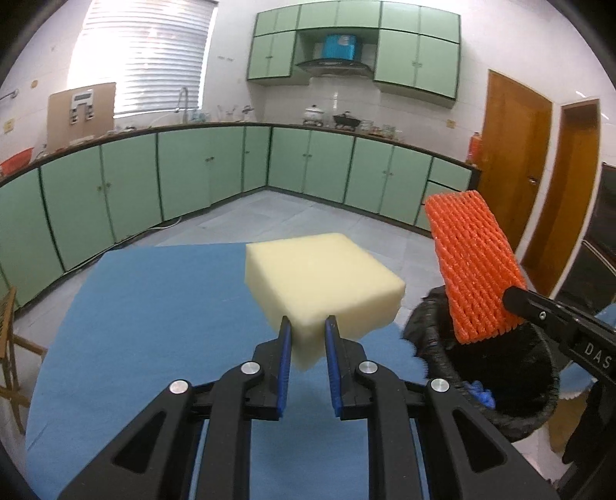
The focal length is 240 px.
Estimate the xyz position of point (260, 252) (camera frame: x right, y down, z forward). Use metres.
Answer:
(-0.034, -0.007, 0.164)

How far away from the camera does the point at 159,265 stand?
0.383m

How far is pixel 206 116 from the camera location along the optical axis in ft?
6.013

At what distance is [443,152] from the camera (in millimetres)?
1899

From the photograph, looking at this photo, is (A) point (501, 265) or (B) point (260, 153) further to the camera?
(B) point (260, 153)

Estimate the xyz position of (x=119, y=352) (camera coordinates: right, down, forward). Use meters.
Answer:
(-0.244, 0.117, 0.215)

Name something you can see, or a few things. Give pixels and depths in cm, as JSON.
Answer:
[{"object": "blue mat", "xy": [154, 307], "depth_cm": 29.6}, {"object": "pale yellow foam block", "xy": [323, 280], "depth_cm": 14.4}]

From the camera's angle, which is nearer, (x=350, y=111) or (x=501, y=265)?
(x=501, y=265)

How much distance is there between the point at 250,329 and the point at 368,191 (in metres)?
1.958

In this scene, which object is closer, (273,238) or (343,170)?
(273,238)

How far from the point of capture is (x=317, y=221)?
188.8cm

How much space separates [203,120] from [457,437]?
2496mm

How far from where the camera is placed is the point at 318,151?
204.7 centimetres

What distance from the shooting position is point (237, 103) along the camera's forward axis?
6.926 feet

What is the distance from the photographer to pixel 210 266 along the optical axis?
15.85 inches

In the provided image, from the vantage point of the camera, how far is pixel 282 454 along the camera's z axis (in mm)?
166

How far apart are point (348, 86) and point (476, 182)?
162.4 centimetres

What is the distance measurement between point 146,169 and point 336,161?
5.178 ft
